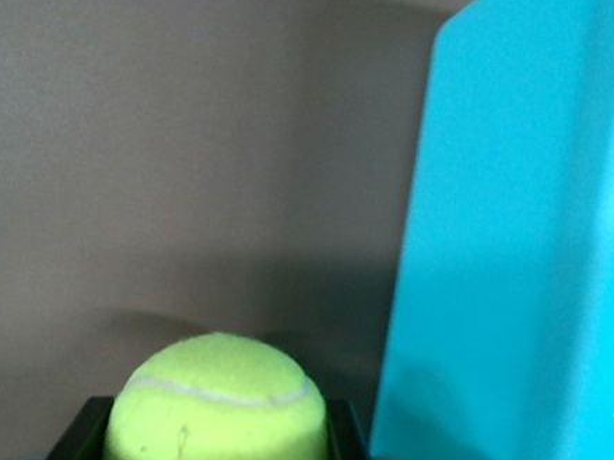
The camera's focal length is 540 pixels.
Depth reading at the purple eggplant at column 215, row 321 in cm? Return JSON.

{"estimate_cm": null}

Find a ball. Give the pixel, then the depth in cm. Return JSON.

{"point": [216, 448], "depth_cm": 12.0}

